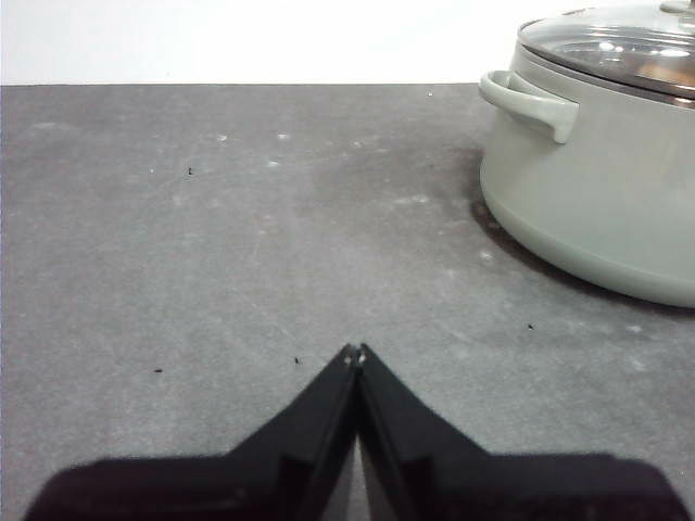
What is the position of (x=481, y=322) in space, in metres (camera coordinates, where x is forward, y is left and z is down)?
(0.307, -0.078, 0.038)

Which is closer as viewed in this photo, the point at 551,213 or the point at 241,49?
the point at 551,213

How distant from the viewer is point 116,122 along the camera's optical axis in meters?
0.543

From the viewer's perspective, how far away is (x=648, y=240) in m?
0.287

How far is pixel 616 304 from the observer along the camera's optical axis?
0.328m

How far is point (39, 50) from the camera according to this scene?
61.8cm

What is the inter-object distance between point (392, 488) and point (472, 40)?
2.508 feet

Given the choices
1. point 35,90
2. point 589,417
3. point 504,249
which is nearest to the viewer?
point 589,417

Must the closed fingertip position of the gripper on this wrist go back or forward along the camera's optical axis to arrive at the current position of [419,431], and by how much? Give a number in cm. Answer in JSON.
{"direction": "back", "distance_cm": 4.7}

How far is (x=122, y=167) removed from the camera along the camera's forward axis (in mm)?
451

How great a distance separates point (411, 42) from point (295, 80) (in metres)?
0.175

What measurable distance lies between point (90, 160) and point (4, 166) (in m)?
0.070

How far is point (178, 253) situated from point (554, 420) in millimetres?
260

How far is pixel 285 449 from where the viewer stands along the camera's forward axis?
79mm

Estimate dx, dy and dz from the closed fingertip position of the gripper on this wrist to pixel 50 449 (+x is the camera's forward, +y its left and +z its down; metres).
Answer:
(0.089, 0.137, 0.058)

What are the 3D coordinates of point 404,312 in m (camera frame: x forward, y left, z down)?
(0.311, -0.031, 0.032)

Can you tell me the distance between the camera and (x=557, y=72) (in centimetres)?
29.5

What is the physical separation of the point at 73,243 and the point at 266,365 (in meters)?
0.184

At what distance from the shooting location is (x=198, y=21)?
2.095ft

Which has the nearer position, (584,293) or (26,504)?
(26,504)

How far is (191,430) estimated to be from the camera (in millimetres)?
234

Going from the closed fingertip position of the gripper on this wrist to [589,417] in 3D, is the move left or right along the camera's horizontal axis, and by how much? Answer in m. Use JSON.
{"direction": "right", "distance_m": 0.119}

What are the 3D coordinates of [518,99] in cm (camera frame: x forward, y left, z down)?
(28.9, -9.5, -9.5)

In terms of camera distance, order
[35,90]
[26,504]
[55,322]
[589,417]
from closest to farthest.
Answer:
[26,504], [589,417], [55,322], [35,90]

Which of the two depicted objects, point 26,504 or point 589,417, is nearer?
point 26,504

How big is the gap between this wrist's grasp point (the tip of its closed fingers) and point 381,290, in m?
0.196

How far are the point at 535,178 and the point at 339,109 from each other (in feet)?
1.168
